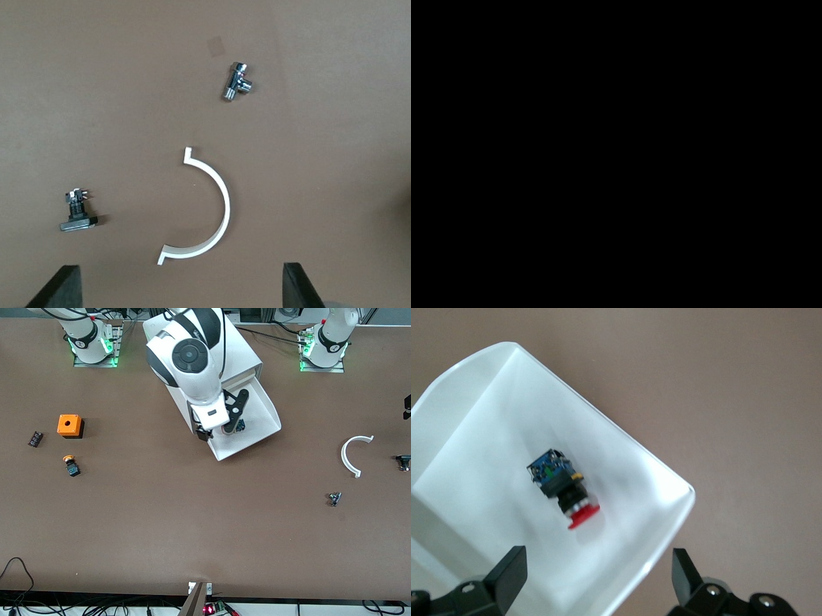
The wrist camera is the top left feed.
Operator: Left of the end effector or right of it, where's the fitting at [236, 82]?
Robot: right
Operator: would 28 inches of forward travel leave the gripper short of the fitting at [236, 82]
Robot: nope
